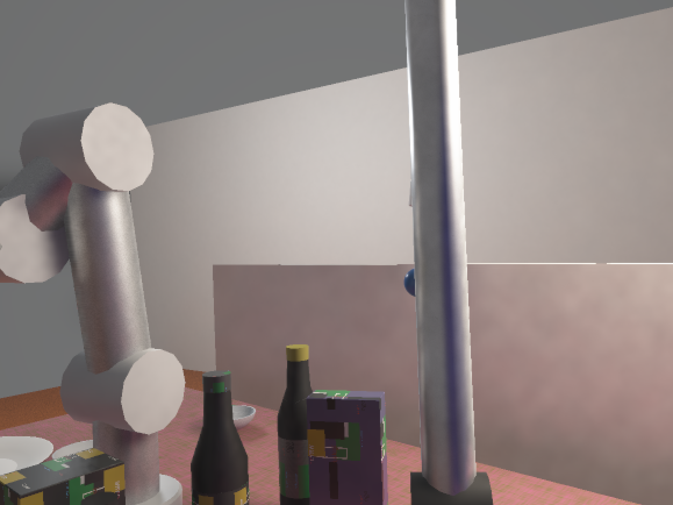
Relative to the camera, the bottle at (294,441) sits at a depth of 72 cm.
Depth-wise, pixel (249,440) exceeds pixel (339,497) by 39 cm.
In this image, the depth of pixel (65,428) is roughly 117 cm.
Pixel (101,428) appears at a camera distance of 73 cm.
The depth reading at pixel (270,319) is 143 cm.
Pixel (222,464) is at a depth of 57 cm.
